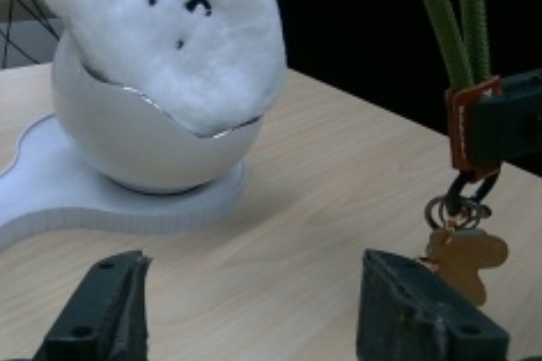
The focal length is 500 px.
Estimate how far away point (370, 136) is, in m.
0.50
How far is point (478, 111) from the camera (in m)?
0.18
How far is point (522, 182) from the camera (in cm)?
46.6
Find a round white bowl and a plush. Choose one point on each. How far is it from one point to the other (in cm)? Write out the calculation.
Round white bowl: pixel (129, 139), depth ≈ 27.6 cm
Plush: pixel (177, 35), depth ≈ 28.9 cm
Offset in the image plane ≈ 6.8 cm
Depth offset = 28.9 - 27.6 = 1.3 cm
Distance = √(offset in the image plane² + depth offset²) = √(6.8² + 1.3²) = 6.9 cm
